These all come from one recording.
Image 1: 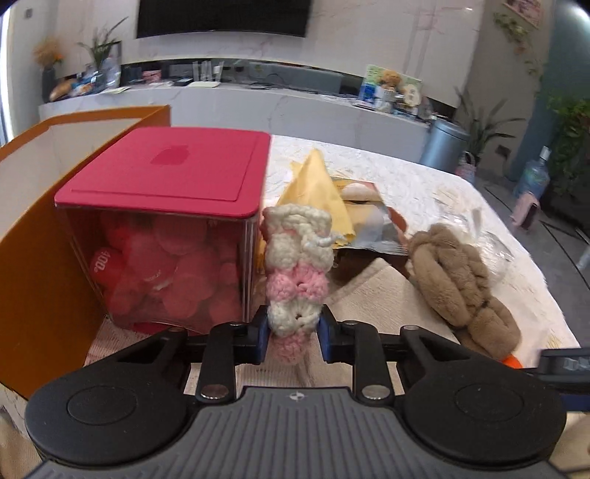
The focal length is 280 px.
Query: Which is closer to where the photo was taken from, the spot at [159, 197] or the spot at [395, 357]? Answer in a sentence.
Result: Weighing the spot at [159, 197] against the spot at [395, 357] for camera distance, the nearer is the spot at [395, 357].
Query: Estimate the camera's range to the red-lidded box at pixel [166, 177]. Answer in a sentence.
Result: In camera coordinates, the red-lidded box at pixel [166, 177] has a depth of 0.131 meters.
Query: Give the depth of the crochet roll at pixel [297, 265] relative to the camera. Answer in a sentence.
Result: The crochet roll at pixel [297, 265] sits 0.130 meters from the camera.
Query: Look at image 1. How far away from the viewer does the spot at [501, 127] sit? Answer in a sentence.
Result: The distance between the lens and the spot at [501, 127] is 1.607 meters.
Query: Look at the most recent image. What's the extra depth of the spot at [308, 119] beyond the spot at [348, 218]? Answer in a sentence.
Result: Along the optical axis, the spot at [308, 119] is offset behind the spot at [348, 218] by 1.302 meters.
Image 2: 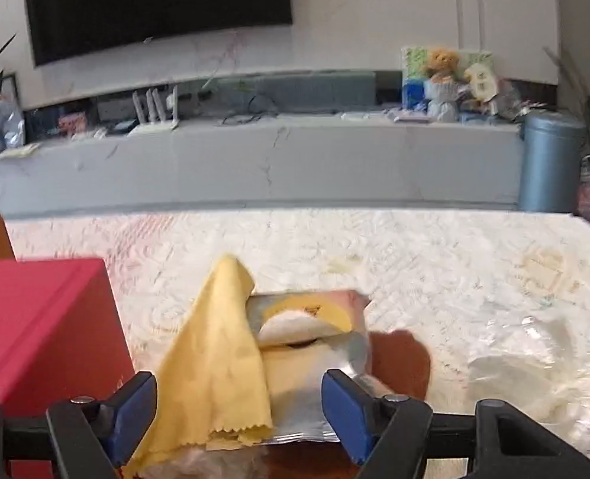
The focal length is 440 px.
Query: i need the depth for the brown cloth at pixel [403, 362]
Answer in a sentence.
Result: The brown cloth at pixel [403, 362] sits 0.231 meters from the camera.
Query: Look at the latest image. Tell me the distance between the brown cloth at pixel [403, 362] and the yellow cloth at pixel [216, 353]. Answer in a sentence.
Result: The distance separating the brown cloth at pixel [403, 362] and the yellow cloth at pixel [216, 353] is roughly 0.103 meters.
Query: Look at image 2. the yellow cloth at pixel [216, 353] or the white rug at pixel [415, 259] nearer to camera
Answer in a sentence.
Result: Checking the yellow cloth at pixel [216, 353] against the white rug at pixel [415, 259], the one with less depth is the yellow cloth.
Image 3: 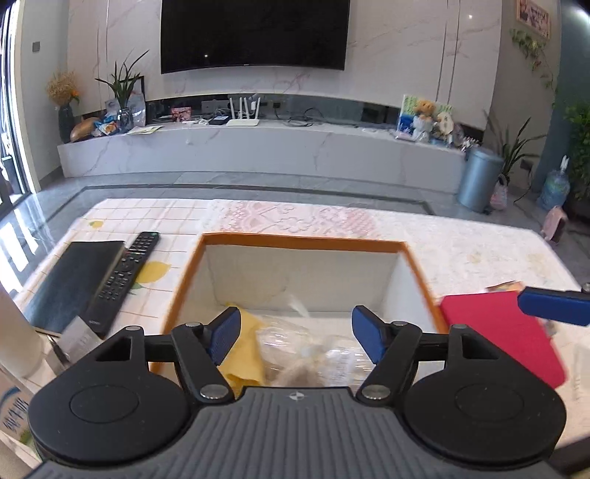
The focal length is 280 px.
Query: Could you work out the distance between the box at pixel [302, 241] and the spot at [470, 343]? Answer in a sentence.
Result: The distance separating the box at pixel [302, 241] and the spot at [470, 343] is roughly 0.207 meters.
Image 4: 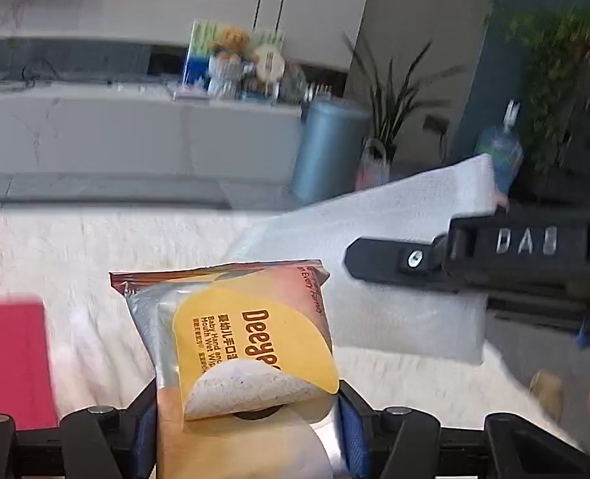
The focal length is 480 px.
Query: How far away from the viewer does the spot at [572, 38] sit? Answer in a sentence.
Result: The range from the camera to the spot at [572, 38] is 2.208 meters.
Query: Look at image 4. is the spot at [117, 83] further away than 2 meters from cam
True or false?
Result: False.
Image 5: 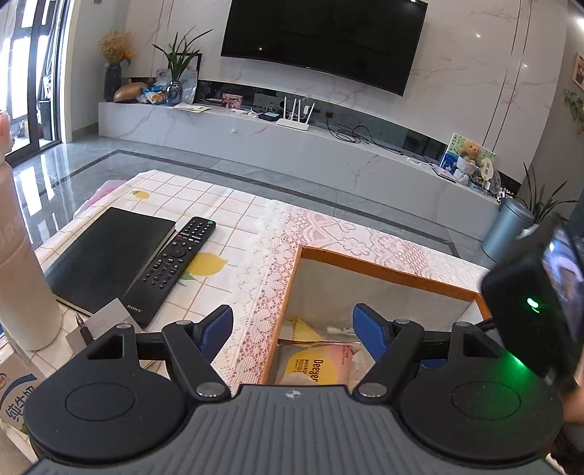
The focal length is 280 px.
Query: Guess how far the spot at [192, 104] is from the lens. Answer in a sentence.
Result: The distance from the camera to the spot at [192, 104] is 1.692 meters.
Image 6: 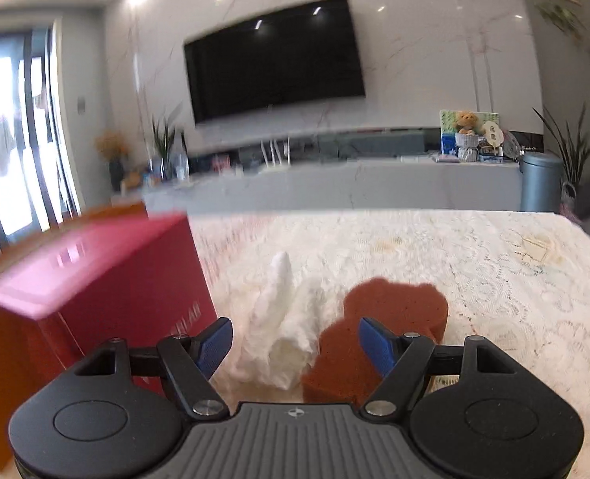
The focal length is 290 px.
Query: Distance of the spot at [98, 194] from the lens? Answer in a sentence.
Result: Judging by eye, the spot at [98, 194] is 2.306 meters from the camera.
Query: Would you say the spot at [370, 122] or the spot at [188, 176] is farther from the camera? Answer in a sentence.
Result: Measured from the camera, the farther of the spot at [370, 122] and the spot at [188, 176] is the spot at [188, 176].
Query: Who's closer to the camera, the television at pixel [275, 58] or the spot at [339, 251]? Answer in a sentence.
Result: For the television at pixel [275, 58] versus the spot at [339, 251], closer to the camera is the spot at [339, 251].
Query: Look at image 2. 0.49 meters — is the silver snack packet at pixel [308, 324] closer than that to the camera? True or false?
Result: True.
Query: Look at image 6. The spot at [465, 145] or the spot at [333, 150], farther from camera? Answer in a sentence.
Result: Comparing the spot at [333, 150] and the spot at [465, 145], the more distant object is the spot at [333, 150].
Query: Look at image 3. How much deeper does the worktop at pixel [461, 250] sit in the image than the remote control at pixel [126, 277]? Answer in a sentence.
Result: Taking the remote control at pixel [126, 277] as the reference, the worktop at pixel [461, 250] is farther away by 0.113 meters.
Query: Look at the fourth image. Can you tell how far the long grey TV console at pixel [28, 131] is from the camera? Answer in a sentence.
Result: Along the camera's viewing axis, the long grey TV console at pixel [28, 131] is 1.434 meters out.
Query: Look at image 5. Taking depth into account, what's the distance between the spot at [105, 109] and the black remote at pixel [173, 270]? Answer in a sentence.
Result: The distance from the spot at [105, 109] to the black remote at pixel [173, 270] is 2.190 meters.
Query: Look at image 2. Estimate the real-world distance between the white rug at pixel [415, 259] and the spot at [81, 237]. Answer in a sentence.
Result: The distance of the white rug at pixel [415, 259] from the spot at [81, 237] is about 0.376 meters.
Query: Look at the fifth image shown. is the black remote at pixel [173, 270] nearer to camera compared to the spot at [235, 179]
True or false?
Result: True.
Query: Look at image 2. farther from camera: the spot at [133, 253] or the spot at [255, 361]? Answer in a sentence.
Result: Between the spot at [133, 253] and the spot at [255, 361], the object deeper in the scene is the spot at [133, 253].
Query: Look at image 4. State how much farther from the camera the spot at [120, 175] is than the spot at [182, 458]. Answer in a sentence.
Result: The distance from the camera to the spot at [120, 175] exceeds that to the spot at [182, 458] by 1.538 meters.
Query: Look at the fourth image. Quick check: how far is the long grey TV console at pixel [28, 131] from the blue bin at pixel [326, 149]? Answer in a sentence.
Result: From the long grey TV console at pixel [28, 131] to the blue bin at pixel [326, 149] it is 1.058 meters.
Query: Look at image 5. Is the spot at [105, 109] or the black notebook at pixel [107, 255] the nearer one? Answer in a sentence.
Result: Comparing how far the spot at [105, 109] and the black notebook at pixel [107, 255] are from the camera, the nearer is the black notebook at pixel [107, 255].
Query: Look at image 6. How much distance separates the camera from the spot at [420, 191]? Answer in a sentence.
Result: The camera is separated from the spot at [420, 191] by 1.460 meters.
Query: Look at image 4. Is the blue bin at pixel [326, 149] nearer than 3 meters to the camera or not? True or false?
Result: True.
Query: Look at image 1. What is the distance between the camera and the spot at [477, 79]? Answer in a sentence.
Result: The range from the camera to the spot at [477, 79] is 1.407 meters.
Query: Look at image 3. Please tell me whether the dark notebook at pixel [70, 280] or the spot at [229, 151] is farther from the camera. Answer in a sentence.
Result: Between the spot at [229, 151] and the dark notebook at pixel [70, 280], the one that lies farther from the camera is the spot at [229, 151].
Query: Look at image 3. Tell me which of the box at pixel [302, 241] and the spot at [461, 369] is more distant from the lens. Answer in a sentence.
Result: Of the box at pixel [302, 241] and the spot at [461, 369], the more distant from the viewpoint is the box at pixel [302, 241].
